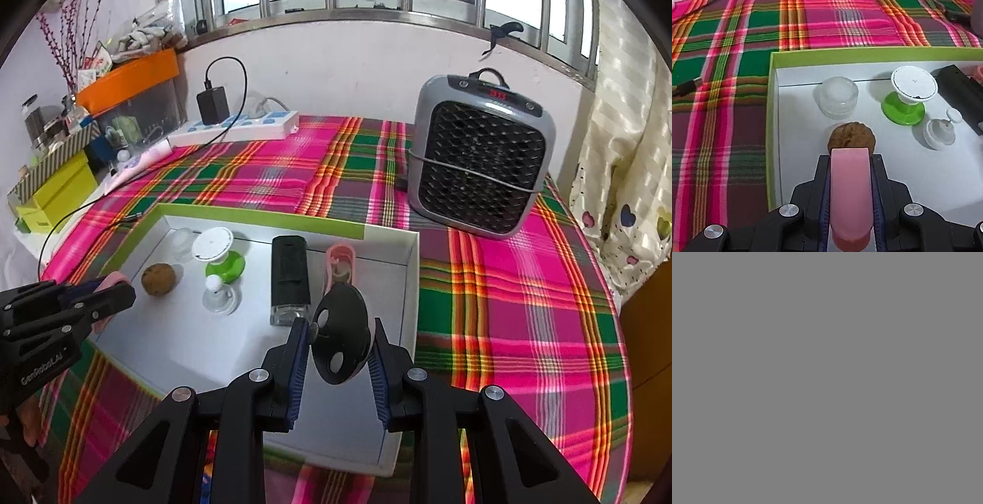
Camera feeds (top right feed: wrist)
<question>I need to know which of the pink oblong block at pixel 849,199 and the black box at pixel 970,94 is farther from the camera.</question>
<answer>The more distant is the black box.</answer>
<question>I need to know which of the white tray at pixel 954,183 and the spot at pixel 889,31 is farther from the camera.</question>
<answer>The more distant is the spot at pixel 889,31.</answer>
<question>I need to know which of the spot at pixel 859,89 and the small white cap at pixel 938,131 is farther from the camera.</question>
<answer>The more distant is the spot at pixel 859,89.</answer>
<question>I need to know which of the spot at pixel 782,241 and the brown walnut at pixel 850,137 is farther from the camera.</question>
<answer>The more distant is the brown walnut at pixel 850,137.</answer>
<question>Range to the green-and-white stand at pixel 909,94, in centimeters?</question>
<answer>15.2 cm or so.</answer>
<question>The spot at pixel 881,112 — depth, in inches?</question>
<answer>I'd say 7.2 in.</answer>
